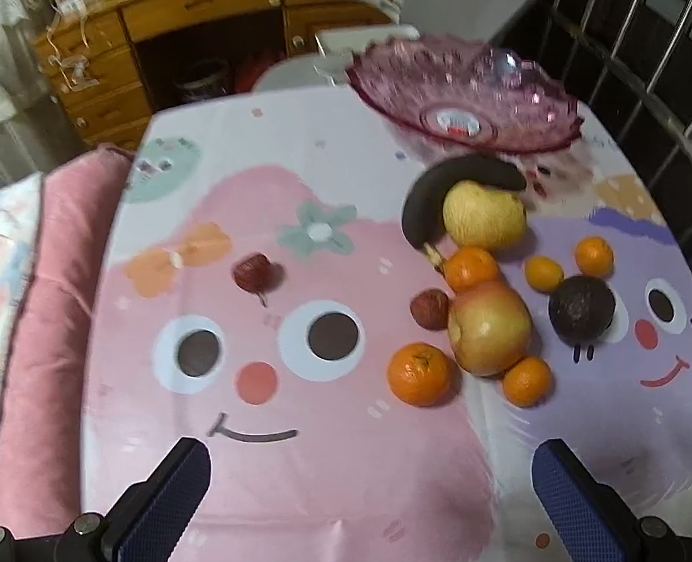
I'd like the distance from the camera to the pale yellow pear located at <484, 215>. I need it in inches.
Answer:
11.7 inches or so.
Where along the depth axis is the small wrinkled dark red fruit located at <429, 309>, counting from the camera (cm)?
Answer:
Close to 29.0 centimeters.
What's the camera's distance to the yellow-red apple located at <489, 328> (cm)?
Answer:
Roughly 24.4 centimeters.
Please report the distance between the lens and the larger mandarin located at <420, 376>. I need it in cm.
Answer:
25.4 centimeters from the camera.
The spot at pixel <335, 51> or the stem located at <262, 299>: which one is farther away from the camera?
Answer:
The spot at pixel <335, 51> is the more distant one.
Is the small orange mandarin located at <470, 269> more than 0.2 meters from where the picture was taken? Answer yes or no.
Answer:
Yes.
